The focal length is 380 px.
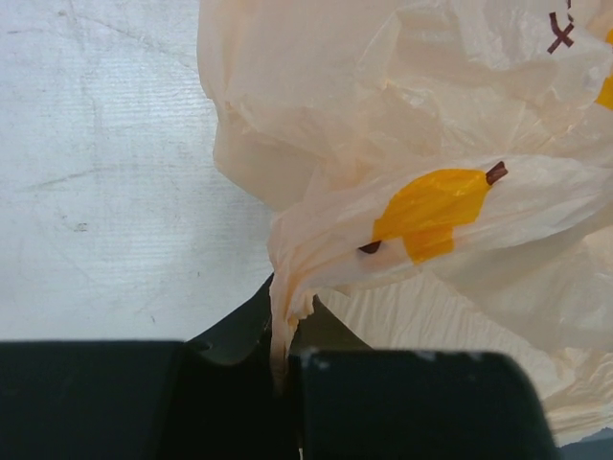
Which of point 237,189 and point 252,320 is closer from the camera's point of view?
point 252,320

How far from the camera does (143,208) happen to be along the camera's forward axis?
0.834 feet

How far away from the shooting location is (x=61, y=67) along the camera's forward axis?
0.229 m

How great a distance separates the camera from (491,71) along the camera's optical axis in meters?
0.237

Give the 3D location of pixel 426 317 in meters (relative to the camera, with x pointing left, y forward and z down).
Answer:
(-0.094, 0.290, 0.064)

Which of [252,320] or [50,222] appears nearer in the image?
[252,320]

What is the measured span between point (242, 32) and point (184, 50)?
0.127ft

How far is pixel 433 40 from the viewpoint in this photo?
9.19 inches

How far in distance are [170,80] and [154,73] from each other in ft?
0.034

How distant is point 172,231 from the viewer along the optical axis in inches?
10.25

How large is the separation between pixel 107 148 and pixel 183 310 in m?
0.122

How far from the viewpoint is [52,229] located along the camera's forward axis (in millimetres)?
249

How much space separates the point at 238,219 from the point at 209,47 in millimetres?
112

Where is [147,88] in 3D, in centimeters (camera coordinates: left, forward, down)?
(10.0, 23.8, -9.3)

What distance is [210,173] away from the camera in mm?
255

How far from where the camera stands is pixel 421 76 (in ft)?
0.771
